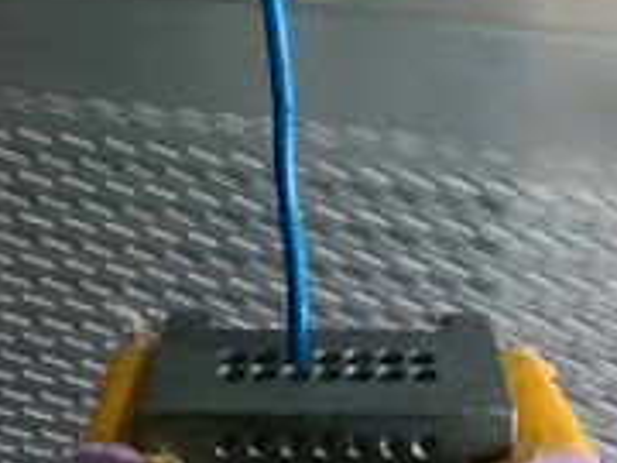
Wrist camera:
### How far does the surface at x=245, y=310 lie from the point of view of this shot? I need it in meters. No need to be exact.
About 0.50 meters.

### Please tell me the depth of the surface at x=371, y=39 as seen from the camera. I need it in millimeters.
About 458 millimeters.

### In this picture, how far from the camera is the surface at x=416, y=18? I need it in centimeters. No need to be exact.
About 45 centimeters.

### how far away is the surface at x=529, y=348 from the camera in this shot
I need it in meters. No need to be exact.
About 0.49 meters.

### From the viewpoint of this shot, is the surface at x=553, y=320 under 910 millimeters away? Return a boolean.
True

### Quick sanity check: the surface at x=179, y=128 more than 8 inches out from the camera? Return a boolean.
True

